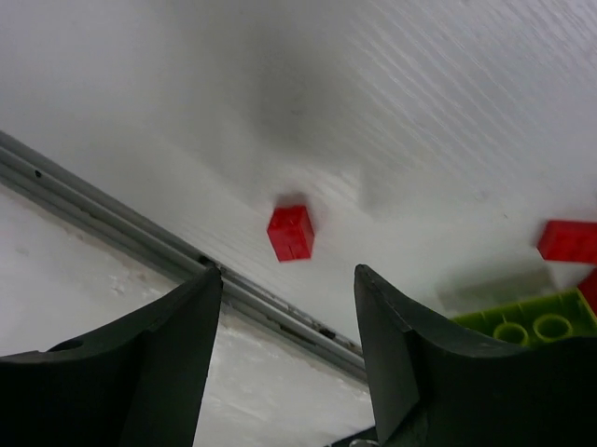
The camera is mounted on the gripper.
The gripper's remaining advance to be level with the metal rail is 2.0 inches.
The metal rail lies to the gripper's left.
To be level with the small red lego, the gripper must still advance 0.8 inches.
